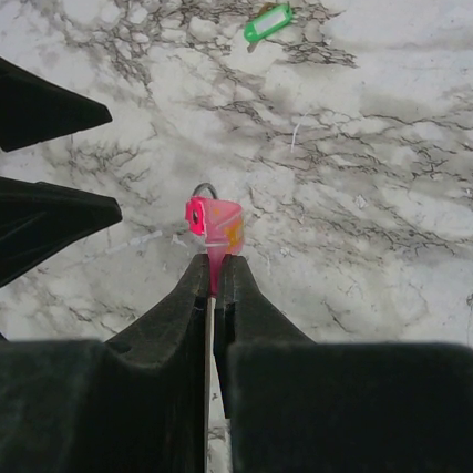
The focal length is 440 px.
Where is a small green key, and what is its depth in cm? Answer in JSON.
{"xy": [277, 18], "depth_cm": 39.7}
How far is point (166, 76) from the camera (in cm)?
43.6
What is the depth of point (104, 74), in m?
0.472
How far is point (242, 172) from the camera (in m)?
0.373
